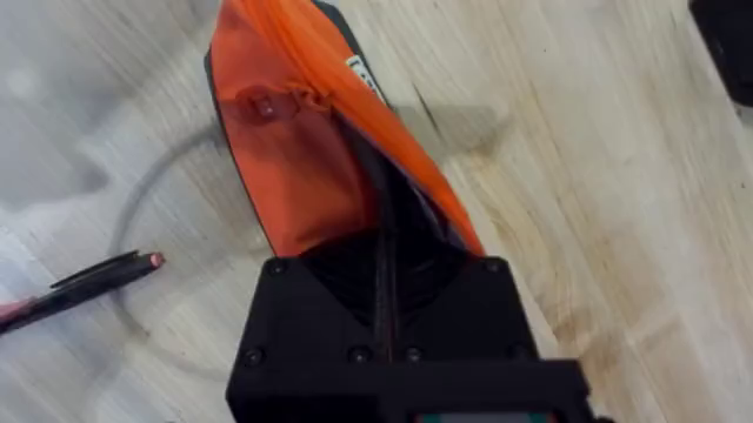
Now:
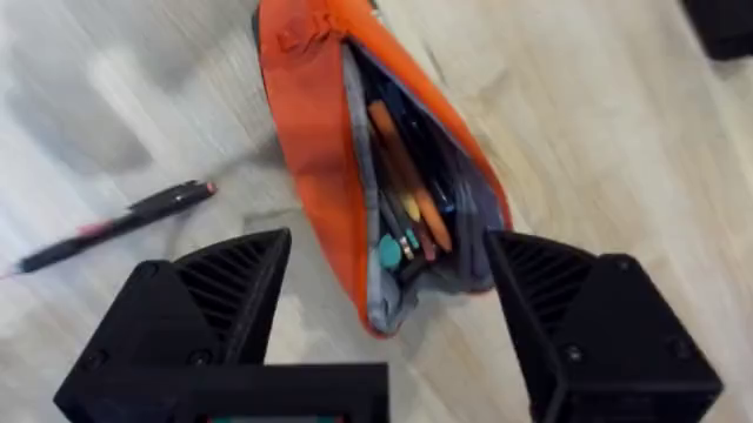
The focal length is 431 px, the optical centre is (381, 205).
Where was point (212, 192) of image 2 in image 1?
[157, 265]
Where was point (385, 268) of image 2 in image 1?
hidden
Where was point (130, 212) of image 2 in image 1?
[57, 289]
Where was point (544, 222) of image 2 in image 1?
[547, 285]
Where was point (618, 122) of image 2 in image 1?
[632, 174]
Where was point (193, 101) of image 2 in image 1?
[132, 157]
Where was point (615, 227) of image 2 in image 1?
[626, 289]
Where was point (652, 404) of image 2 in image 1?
on the gripper
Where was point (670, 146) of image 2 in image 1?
[688, 199]
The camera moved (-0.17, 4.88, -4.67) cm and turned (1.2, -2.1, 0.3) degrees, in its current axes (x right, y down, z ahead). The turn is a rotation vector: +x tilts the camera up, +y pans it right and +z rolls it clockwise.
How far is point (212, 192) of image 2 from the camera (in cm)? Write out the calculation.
Same point in image 1: (157, 265)
Lens distortion: small
With the camera's turn undone = (157, 265) rotated by (-1.2, 2.1, -0.3) degrees = (176, 274)
Parallax in y = 274 - 192 = 82 px
Pixels from centre = 274 - 205 = 69 px
Depth = (focal length * move down - pixels from centre * move ahead) / parallax = (431 * 4.88 - 69 * (-4.67)) / 82 = (2103.28 - (-322.23)) / 82 = 2425.51 / 82 = 29.6 cm
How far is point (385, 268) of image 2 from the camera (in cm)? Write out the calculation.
Same point in image 1: hidden, so can't triangulate
Depth by eye ~ 28.8 cm
